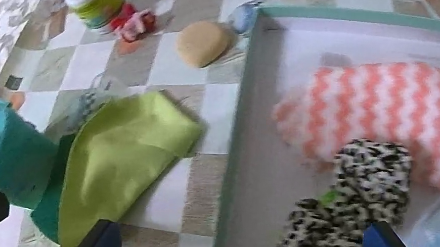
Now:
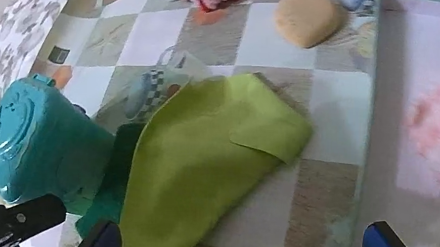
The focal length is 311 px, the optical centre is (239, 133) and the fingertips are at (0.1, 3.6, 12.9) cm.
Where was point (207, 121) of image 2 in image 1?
[123, 129]
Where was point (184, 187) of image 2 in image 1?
[105, 180]
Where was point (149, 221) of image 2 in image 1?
[80, 208]
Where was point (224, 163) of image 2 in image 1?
[136, 160]
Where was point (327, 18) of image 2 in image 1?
[215, 43]
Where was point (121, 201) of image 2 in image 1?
[59, 194]
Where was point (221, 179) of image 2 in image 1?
[134, 172]
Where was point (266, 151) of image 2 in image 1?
[167, 150]
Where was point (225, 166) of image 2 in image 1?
[137, 162]
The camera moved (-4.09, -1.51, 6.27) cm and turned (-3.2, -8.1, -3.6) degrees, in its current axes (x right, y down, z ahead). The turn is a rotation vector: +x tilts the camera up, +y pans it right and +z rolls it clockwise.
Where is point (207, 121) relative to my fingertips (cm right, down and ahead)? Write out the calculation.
In image 1: (123, 129)
Lens distortion: too large to triangulate
Estimated depth ≈ 20.0 cm
Right of the camera = (x - centre x) × depth / focal length = (207 - 239) × 20.0 / 311 = -2.1 cm
Down from the camera = (y - centre y) × depth / focal length = (121 - 133) × 20.0 / 311 = -0.8 cm
From the fingertips = (right, down, depth) - fingertips = (-2.1, -0.8, 20.0) - (0.1, 3.6, 12.9) = (-2.2, -4.4, 7.1) cm
Is that point where the fingertips would close? no
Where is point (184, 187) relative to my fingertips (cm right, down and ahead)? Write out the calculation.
In image 1: (105, 180)
Lens distortion: large, but it mostly cancels out here
Corrected for the turn = (105, 180) rotated by (3.2, 8.1, 3.6) degrees = (153, 154)
Shift in y = 154 - 187 = -33 px
Pixels from centre = 154 - 133 = 21 px
Depth = (focal length × move down - pixels from centre × move ahead) / shift = (311 × (-1.51) - 21 × 6.27) / (-33) = (-469.61 - 131.67) / (-33) = -601.28 / (-33) = 18.2 cm
Right of the camera = (x - centre x) × depth / focal length = (184 - 239) × 18.2 / 311 = -3.2 cm
Down from the camera = (y - centre y) × depth / focal length = (187 - 133) × 18.2 / 311 = 3.2 cm
From the fingertips = (right, down, depth) - fingertips = (-3.2, 3.2, 18.2) - (0.1, 3.6, 12.9) = (-3.3, -0.4, 5.3) cm
Is that point where the fingertips would close? no
